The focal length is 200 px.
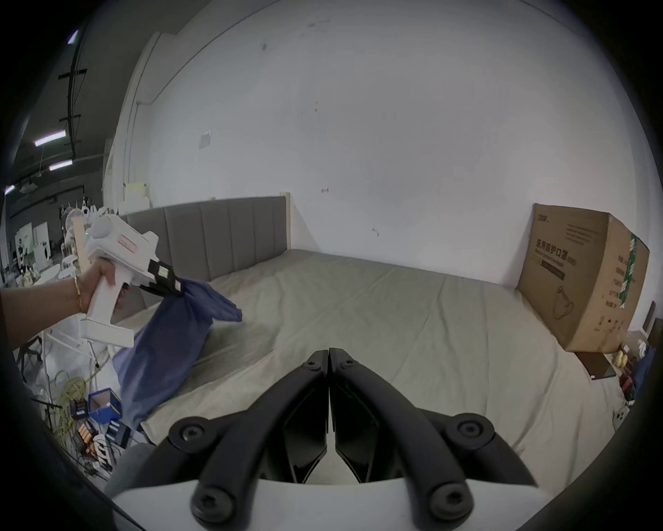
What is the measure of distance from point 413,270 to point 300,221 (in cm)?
78.7

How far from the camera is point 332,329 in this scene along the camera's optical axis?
21.18 inches

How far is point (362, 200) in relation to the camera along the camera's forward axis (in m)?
1.087

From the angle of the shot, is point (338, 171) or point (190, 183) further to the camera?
point (190, 183)

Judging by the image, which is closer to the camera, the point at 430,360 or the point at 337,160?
the point at 430,360

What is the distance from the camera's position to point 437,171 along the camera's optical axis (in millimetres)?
854

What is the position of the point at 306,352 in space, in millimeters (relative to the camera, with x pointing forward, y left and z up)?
(445, 60, -210)

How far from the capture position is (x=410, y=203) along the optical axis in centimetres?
97.1

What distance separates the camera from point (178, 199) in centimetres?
178.2

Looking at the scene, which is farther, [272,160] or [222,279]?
[272,160]

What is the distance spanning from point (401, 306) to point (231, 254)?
30.41 inches

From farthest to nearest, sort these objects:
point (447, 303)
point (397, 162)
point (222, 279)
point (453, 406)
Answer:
point (397, 162), point (222, 279), point (447, 303), point (453, 406)

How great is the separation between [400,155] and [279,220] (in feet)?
2.552

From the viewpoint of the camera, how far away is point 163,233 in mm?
539

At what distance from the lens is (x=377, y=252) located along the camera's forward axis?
113.0 centimetres

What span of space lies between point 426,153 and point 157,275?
117.8 centimetres

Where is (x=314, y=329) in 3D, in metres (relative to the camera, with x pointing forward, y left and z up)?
(0.531, 0.047, -0.179)

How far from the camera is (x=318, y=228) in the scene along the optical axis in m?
1.263

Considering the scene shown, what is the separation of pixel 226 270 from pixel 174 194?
1.937 meters

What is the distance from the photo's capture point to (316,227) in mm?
1269

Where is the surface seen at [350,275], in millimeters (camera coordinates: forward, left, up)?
(946, -91, -43)

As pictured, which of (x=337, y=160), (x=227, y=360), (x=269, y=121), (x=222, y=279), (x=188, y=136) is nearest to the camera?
(x=227, y=360)

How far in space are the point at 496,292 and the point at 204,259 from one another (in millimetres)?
1420
